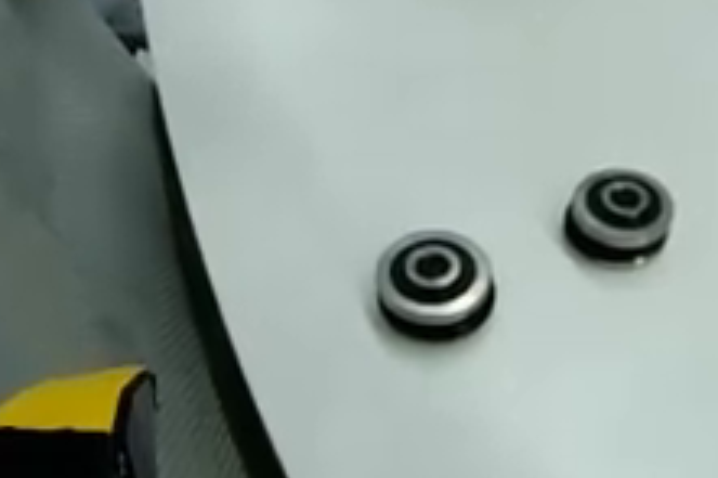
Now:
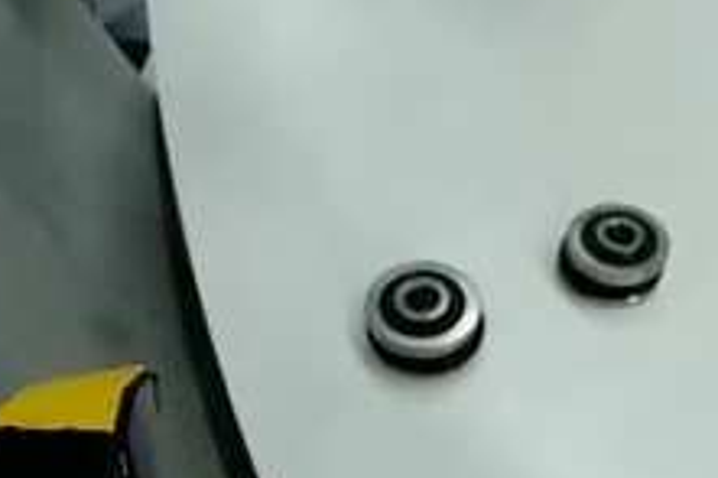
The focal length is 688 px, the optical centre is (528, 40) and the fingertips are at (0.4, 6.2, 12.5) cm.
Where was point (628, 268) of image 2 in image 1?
[634, 230]
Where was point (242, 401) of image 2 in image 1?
[253, 373]
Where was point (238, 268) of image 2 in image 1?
[246, 244]
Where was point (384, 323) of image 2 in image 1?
[396, 291]
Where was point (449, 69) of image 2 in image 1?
[445, 47]
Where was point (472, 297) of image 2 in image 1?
[482, 264]
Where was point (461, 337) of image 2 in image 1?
[472, 304]
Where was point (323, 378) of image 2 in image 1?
[335, 347]
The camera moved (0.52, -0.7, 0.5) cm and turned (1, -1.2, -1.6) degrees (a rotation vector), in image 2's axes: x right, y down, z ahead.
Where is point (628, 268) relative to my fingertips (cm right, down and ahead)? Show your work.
In image 1: (634, 230)
Lens distortion: too large to triangulate
Depth ~ 24.9 cm
Right of the camera ~ 3.8 cm
Down from the camera ~ 8.6 cm
Offset = (right, down, depth) - fingertips = (3.8, 8.6, 24.9) - (0.4, 6.2, 12.5) = (3.4, 2.4, 12.4) cm
Between the fingers? no
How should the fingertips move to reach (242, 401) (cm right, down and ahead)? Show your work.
In image 1: (253, 373)
Lens distortion: too large to triangulate
Depth ~ 20.1 cm
Right of the camera ~ -10.0 cm
Down from the camera ~ 12.5 cm
Offset = (right, down, depth) - fingertips = (-10.0, 12.5, 20.1) - (0.4, 6.2, 12.5) = (-10.4, 6.3, 7.6) cm
Between the fingers? no
